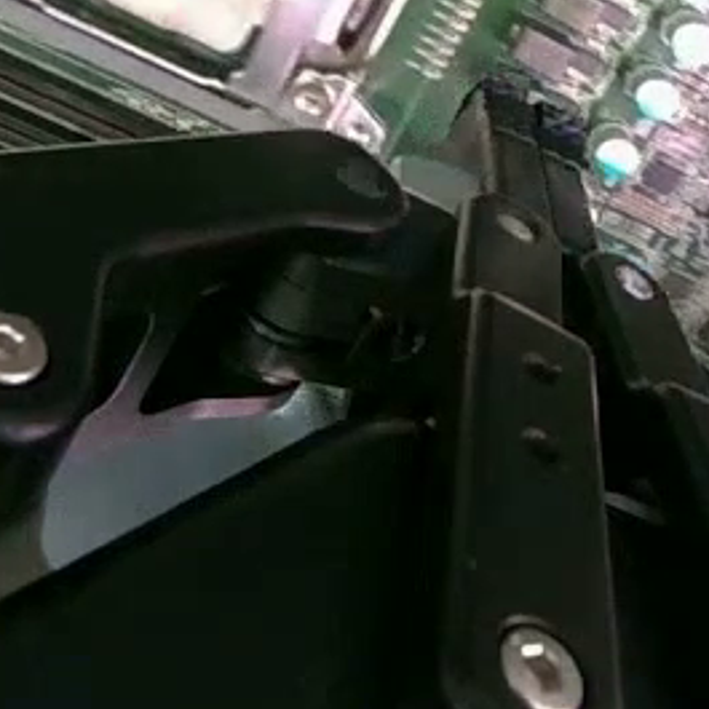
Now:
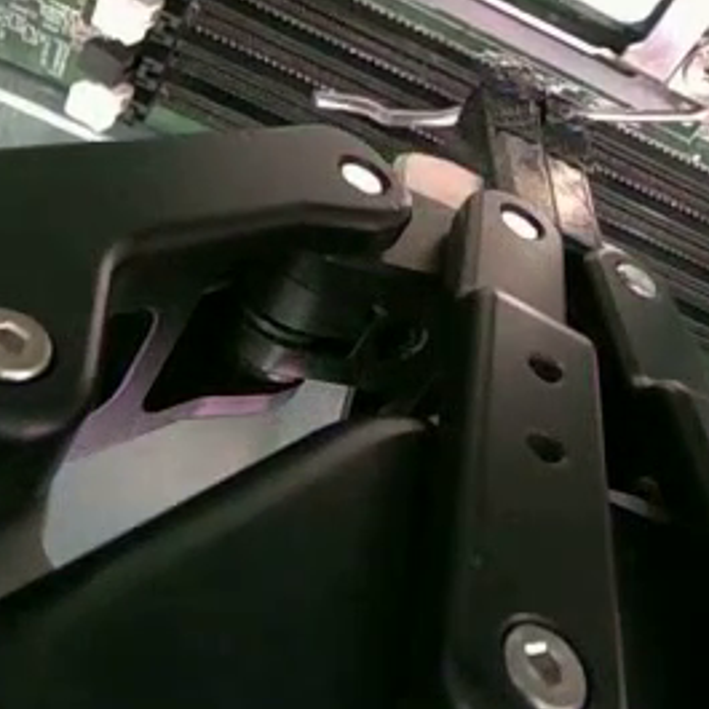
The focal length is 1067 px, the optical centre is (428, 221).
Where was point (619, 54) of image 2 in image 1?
[226, 84]
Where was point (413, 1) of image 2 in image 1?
[36, 40]
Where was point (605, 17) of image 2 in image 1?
[207, 48]
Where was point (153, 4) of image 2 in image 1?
out of view
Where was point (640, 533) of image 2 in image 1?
on the gripper
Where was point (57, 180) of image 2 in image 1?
on the gripper
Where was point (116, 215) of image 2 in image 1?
on the gripper
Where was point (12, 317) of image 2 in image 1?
on the gripper
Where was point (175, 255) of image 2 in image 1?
on the gripper
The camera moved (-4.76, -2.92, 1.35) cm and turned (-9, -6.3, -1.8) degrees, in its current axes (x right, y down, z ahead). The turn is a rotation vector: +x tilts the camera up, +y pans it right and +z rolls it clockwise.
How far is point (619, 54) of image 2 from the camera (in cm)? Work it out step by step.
In image 1: (226, 84)
Lens distortion: small
Corrected for the turn = (226, 84) rotated by (9, 6.3, 1.8) degrees = (348, -93)
Parallax in x = 348 - 619 = -271 px
Pixels from centre = 348 - 428 = -80 px
Depth = (focal length * move right - pixels from centre * move ahead) / parallax = (1067 * (-4.76) - (-80) * 1.35) / (-271) = (-5078.92 - (-108)) / (-271) = -4970.92 / (-271) = 18.3 cm
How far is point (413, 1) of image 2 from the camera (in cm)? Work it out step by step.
In image 1: (36, 40)
Lens distortion: small
Corrected for the turn = (36, 40) rotated by (9, 6.3, 1.8) degrees = (160, -140)
Parallax in x = 160 - 413 = -253 px
Pixels from centre = 160 - 428 = -268 px
Depth = (focal length * move right - pixels from centre * move ahead) / parallax = (1067 * (-4.76) - (-268) * 1.35) / (-253) = (-5078.92 - (-361.8)) / (-253) = -4717.12 / (-253) = 18.6 cm
